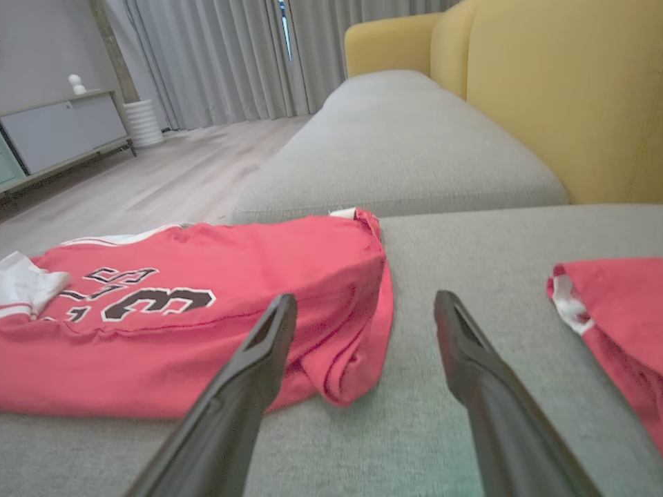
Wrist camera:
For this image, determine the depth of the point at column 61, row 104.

About 2.20 m

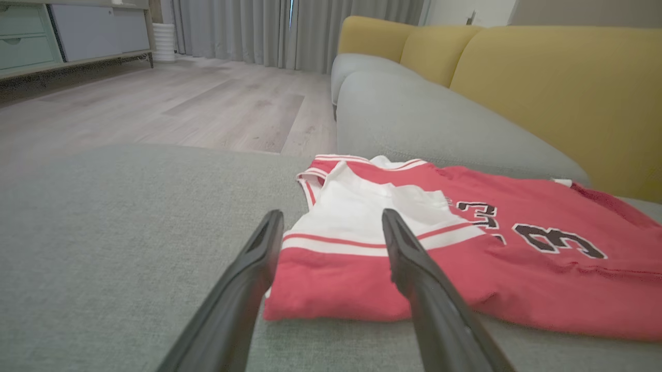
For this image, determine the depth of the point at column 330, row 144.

About 1.33 m

